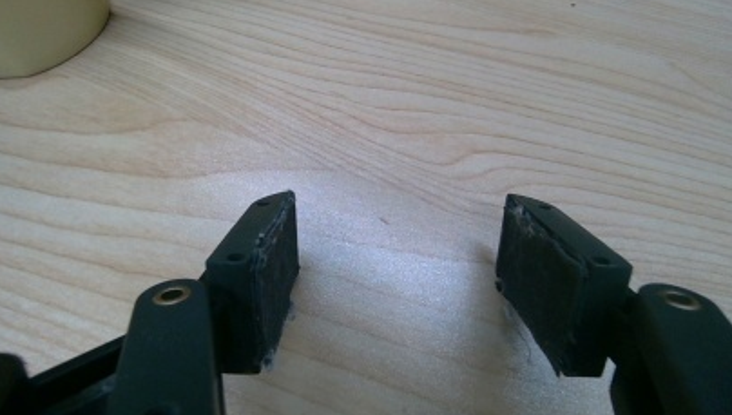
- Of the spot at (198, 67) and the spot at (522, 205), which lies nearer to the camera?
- the spot at (522, 205)
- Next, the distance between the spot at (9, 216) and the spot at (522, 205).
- about 5.6 inches
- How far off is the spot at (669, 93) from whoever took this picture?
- about 5.6 inches
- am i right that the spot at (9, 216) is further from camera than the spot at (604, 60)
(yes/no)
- no
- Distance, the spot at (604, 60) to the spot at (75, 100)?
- about 7.7 inches
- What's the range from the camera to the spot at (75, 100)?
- about 5.4 inches
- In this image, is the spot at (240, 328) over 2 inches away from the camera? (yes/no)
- yes
